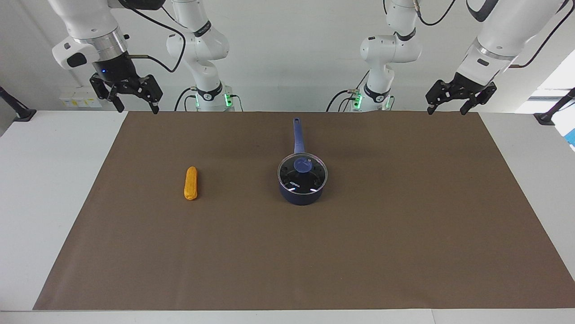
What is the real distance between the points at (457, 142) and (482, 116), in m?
0.232
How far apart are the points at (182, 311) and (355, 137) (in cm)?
87.1
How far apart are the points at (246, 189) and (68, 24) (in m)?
0.663
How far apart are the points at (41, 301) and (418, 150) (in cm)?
134.3
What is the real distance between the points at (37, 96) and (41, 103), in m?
0.054
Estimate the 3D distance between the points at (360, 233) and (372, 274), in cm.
12.8
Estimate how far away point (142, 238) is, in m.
0.890
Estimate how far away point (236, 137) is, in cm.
115.2
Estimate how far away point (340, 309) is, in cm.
78.0
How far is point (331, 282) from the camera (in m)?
0.822
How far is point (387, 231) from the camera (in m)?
0.919
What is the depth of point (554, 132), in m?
1.196
